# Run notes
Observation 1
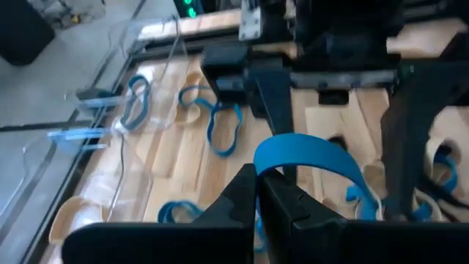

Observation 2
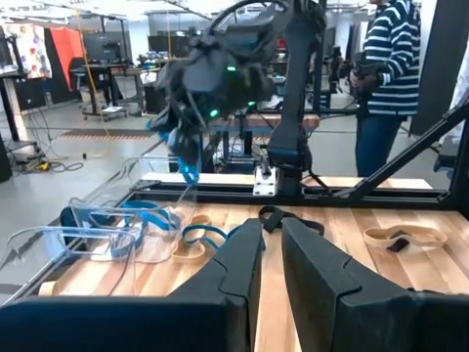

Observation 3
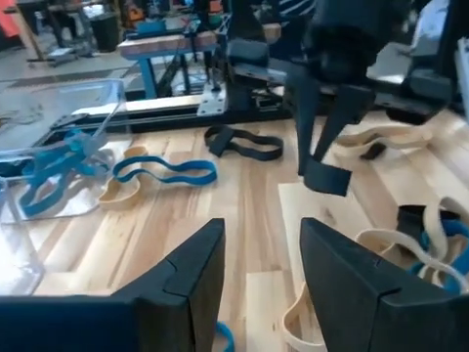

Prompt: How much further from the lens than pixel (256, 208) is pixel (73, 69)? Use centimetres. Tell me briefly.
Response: By about 428 cm.

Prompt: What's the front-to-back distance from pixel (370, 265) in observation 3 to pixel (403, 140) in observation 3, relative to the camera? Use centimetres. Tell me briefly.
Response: Estimated 39 cm.

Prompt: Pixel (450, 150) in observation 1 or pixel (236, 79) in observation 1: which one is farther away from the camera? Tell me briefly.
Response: Probably pixel (450, 150) in observation 1.

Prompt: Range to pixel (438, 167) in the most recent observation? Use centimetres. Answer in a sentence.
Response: Its depth is about 41 cm.

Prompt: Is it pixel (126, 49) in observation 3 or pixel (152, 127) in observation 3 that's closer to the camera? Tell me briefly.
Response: Pixel (152, 127) in observation 3.

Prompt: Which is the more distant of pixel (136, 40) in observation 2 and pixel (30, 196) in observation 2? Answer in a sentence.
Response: Pixel (136, 40) in observation 2, it's more distant.

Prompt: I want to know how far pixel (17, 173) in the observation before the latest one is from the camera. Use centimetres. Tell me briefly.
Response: Looks like 345 cm.

